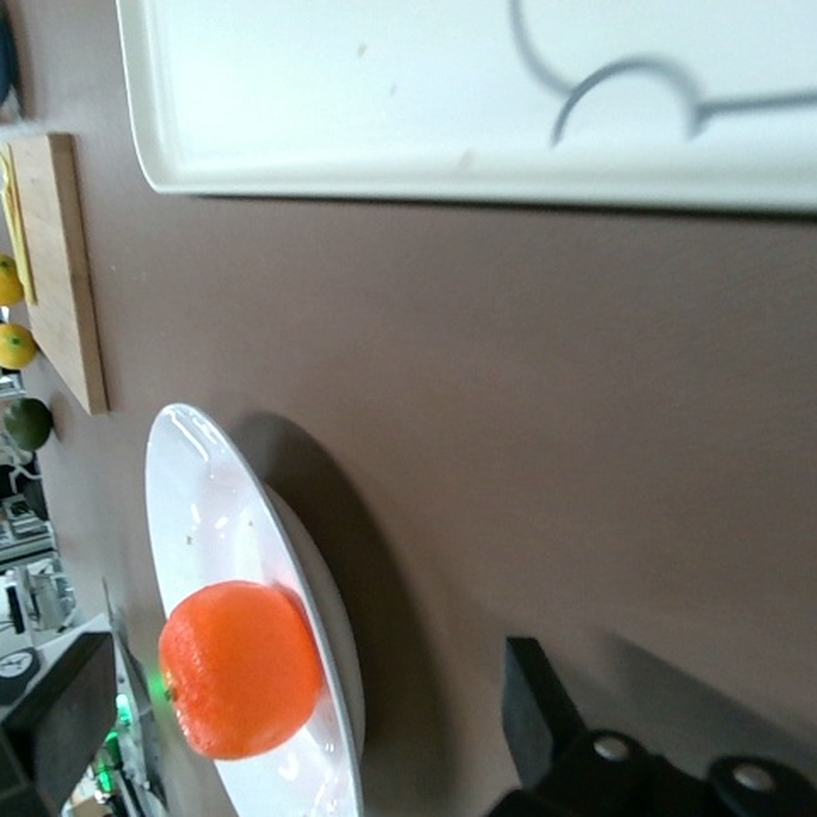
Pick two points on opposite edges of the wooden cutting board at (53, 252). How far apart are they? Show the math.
Actual size ≈ 22.9 cm
Opposite edges: (39, 137), (72, 392)
Size in pixels = √((72 − 39)² + (392 − 137)²) = 257 px
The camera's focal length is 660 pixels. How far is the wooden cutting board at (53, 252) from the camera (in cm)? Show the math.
Distance from the camera = focal length × actual size / size in pixels = 660 × 22.9 / 257 = 58.8 cm
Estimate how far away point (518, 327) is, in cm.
15.7
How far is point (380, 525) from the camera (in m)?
0.230
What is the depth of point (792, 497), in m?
0.112
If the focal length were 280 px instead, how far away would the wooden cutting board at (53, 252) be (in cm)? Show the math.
Distance from the camera = focal length × actual size / size in pixels = 280 × 22.9 / 257 = 24.9 cm
